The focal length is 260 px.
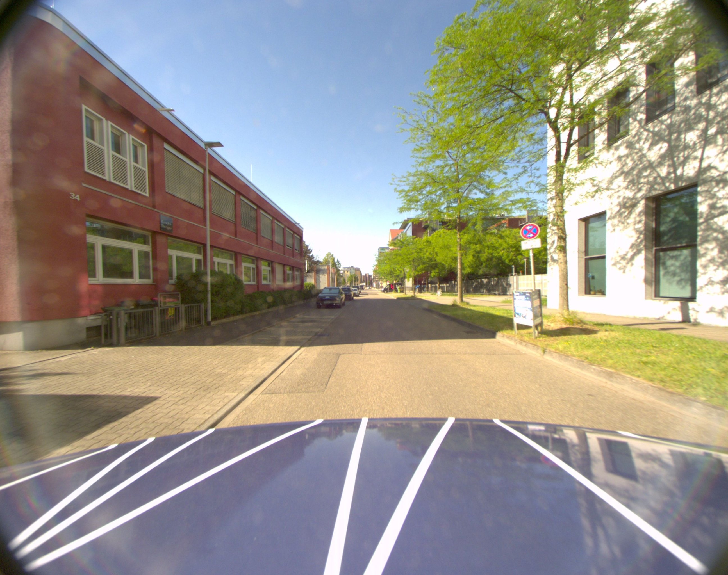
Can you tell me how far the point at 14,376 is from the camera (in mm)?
4867

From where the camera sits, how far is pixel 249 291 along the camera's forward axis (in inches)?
683

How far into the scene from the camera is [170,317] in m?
8.41

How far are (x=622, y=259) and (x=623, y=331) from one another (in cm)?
433

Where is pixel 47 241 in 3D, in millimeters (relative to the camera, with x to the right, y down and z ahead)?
(-7828, -1202, 6299)

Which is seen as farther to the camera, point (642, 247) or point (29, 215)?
point (642, 247)

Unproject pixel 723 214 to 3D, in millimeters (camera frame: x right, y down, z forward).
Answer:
(10355, -2173, 7386)

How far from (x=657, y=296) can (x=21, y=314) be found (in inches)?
760

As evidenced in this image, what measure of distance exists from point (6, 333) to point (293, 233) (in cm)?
2224

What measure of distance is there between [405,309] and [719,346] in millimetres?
13833

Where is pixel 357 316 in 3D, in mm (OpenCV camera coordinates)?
(-467, 1481, 14684)

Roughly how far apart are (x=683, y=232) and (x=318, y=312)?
1336 inches

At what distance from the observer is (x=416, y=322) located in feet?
39.9

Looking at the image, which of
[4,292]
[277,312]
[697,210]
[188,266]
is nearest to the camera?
[4,292]

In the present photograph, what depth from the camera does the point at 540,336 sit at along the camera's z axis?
700 centimetres

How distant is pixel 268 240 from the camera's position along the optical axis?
68.2 feet

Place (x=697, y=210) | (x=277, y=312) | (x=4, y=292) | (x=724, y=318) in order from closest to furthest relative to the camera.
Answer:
(x=4, y=292), (x=724, y=318), (x=697, y=210), (x=277, y=312)

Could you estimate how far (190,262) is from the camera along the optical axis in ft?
38.8

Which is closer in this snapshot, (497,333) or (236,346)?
(236,346)

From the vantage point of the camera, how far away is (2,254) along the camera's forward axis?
19.8 feet

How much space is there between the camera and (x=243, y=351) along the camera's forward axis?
677cm

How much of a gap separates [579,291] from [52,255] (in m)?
19.4

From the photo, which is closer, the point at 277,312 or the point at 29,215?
the point at 29,215
